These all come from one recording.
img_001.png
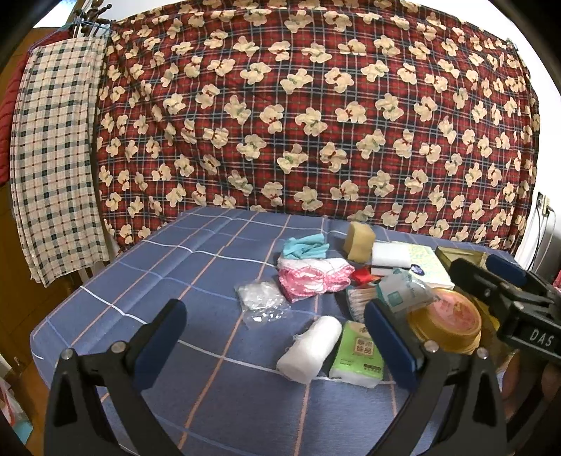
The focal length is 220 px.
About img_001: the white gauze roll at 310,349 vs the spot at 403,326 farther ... The white gauze roll at 310,349
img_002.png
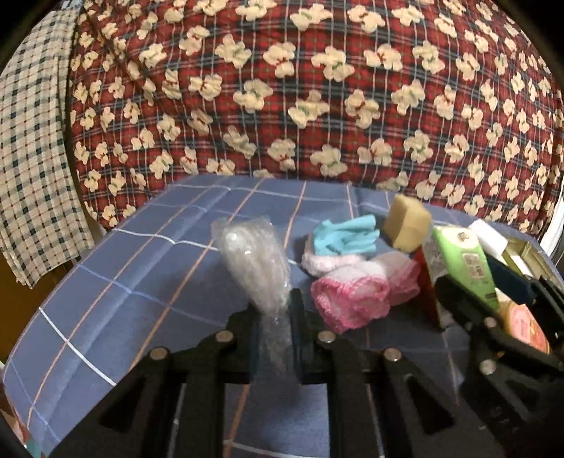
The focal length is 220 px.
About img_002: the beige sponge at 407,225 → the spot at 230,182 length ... 34.4cm
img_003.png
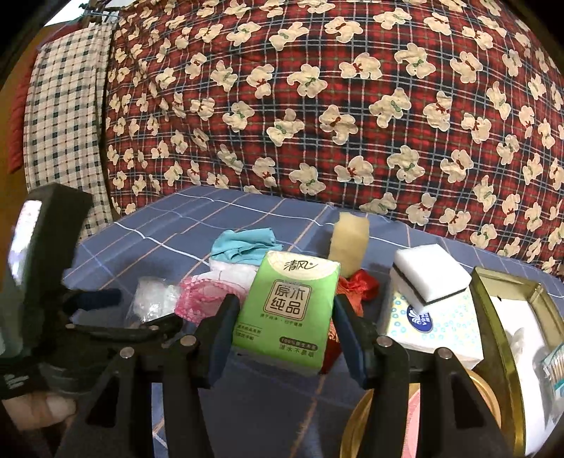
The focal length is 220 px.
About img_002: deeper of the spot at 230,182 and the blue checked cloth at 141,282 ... The spot at 230,182
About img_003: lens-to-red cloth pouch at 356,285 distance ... 20.7cm
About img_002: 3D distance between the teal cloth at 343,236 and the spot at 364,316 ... 8.8cm
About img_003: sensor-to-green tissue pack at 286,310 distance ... 10.7cm
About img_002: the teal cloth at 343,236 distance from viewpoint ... 20.4cm
